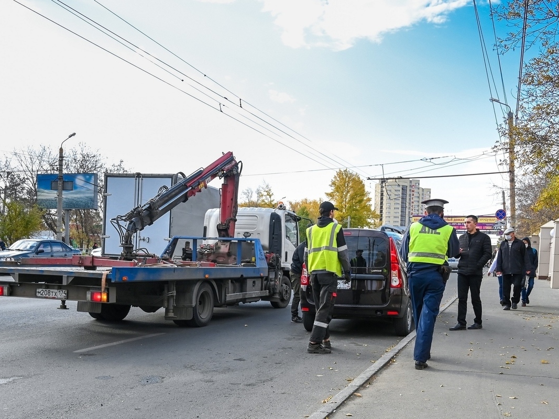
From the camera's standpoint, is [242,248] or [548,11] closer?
[548,11]

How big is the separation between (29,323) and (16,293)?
1753 millimetres

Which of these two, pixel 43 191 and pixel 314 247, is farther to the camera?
pixel 43 191

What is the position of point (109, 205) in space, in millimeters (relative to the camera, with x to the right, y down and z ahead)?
(-4883, -128, 16411)

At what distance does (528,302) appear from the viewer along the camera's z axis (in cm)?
1463

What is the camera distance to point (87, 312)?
37.6 feet

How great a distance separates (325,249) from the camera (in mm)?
7576

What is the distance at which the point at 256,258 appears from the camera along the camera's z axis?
38.3 ft

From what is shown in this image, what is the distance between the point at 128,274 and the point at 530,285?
36.9 feet

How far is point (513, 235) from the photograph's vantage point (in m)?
13.6

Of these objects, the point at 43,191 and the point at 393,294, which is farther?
the point at 43,191

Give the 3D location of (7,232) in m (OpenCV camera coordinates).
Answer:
(-18.86, 1.61, 39.43)

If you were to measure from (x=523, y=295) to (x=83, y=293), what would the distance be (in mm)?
11275

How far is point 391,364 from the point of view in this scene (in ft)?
21.6

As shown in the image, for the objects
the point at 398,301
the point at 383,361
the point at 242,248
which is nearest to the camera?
the point at 383,361

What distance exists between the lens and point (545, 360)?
7072mm

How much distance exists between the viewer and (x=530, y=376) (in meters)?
6.14

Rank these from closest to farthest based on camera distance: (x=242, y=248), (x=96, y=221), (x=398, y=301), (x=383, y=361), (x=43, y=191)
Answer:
1. (x=383, y=361)
2. (x=398, y=301)
3. (x=242, y=248)
4. (x=43, y=191)
5. (x=96, y=221)

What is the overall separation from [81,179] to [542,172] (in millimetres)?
39546

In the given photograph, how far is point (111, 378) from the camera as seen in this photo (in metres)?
6.02

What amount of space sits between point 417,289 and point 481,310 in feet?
13.0

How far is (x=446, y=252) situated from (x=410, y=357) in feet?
4.45

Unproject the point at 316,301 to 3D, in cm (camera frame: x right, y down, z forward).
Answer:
(49, 123, 768)
